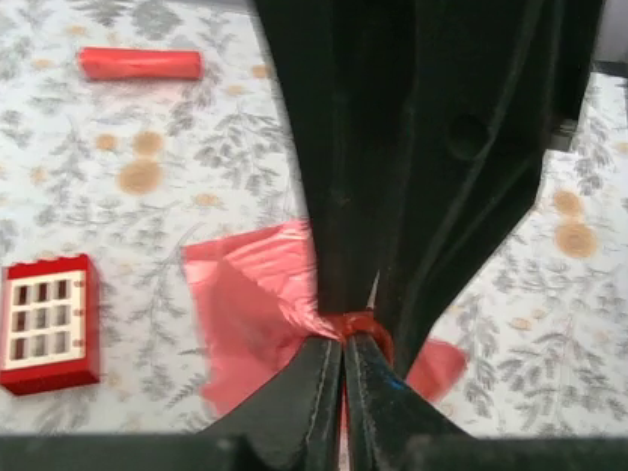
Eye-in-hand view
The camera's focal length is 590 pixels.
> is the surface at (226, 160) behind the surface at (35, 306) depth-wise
Yes
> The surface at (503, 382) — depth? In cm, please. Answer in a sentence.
Judging by eye, the surface at (503, 382) is 45.6 cm from the camera.
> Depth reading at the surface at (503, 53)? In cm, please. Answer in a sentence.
Judging by eye, the surface at (503, 53) is 10.3 cm from the camera.
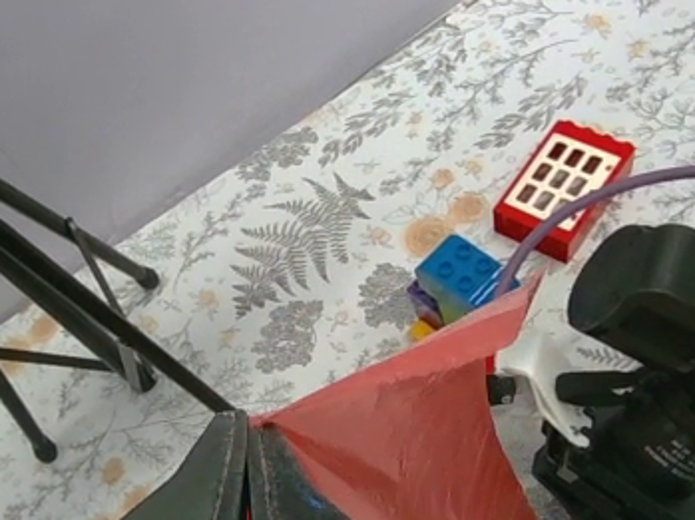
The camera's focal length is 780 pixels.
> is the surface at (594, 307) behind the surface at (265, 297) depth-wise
No
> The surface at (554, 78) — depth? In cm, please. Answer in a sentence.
Judging by eye, the surface at (554, 78) is 71.3 cm from the camera.
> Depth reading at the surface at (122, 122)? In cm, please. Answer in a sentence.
Judging by eye, the surface at (122, 122) is 64.8 cm from the camera.
